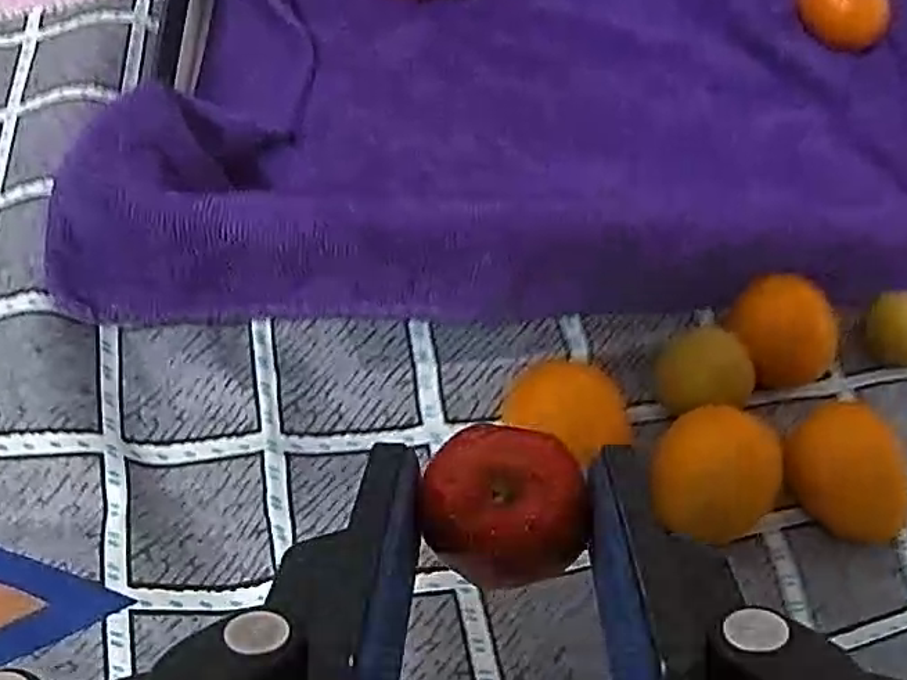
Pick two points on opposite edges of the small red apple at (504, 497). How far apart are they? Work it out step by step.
True size: about 2.3 cm
Endpoints: (504, 424), (504, 586)
Size in the image = 586 - 424 = 162 px
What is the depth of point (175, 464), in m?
0.19
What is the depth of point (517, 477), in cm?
10.9
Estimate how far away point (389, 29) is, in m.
0.29
